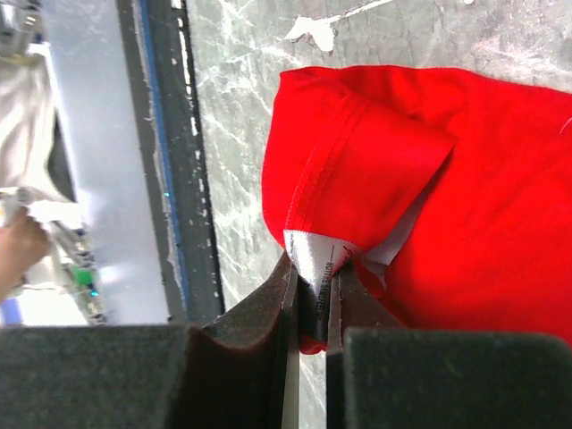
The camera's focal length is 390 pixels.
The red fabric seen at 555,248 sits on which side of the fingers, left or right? right
